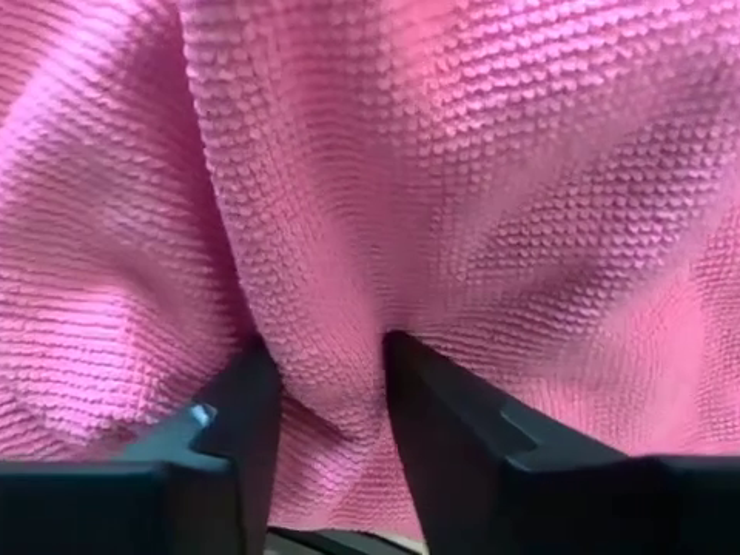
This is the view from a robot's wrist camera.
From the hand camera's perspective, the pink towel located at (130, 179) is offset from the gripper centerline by 1.7 inches up.
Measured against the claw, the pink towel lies left.
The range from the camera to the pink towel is 3.1 inches.
